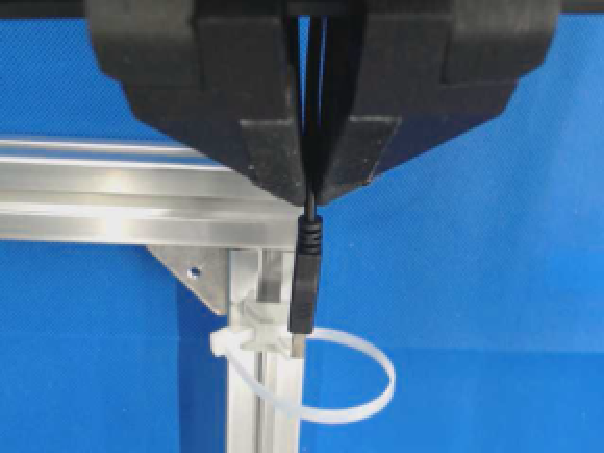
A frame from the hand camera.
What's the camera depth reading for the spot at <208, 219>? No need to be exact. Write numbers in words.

eight inches

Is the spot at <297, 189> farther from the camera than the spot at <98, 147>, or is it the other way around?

the spot at <98, 147>

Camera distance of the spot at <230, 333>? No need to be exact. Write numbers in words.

nine inches

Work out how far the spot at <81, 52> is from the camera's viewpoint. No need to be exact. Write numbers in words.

eight inches

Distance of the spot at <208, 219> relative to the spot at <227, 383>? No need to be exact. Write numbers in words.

three inches

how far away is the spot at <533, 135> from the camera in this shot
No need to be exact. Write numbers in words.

nine inches

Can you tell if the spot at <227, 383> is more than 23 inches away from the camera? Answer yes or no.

no

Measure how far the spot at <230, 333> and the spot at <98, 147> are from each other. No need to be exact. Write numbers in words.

three inches

